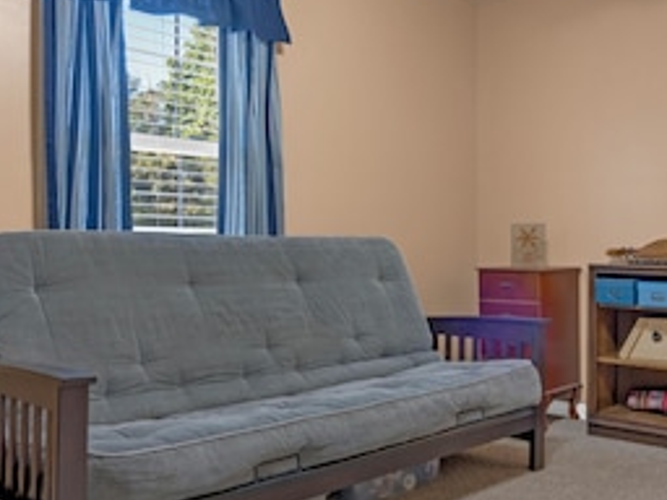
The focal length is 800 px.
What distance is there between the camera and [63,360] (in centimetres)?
243

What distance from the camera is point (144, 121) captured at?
3217 mm

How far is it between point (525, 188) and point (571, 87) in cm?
61

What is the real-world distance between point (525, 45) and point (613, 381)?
194 cm

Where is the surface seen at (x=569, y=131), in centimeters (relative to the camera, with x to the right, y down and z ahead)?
(130, -65, 424)

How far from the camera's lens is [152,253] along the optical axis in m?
2.78

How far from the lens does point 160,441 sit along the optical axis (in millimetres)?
2044

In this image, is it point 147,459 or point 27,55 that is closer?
point 147,459

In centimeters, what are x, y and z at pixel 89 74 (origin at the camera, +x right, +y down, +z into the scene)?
(-84, -61, 293)

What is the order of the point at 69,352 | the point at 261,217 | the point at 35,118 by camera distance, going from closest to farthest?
the point at 69,352
the point at 35,118
the point at 261,217

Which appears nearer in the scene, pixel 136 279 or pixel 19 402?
pixel 19 402

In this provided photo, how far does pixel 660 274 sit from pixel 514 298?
78cm

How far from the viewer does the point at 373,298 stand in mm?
3354

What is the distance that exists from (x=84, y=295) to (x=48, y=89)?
2.52ft

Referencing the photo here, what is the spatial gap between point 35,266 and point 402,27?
246cm

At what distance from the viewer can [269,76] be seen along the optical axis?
11.5 ft

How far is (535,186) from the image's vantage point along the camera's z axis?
4.40 meters

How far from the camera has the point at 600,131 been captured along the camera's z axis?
4.12 metres

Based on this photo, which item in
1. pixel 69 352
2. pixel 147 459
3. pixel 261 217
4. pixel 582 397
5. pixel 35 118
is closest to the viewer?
pixel 147 459

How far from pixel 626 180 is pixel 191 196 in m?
2.20

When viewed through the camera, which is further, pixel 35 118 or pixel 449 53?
pixel 449 53

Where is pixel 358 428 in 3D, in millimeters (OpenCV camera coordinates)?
(83, 541, 2405)

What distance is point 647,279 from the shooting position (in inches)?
142
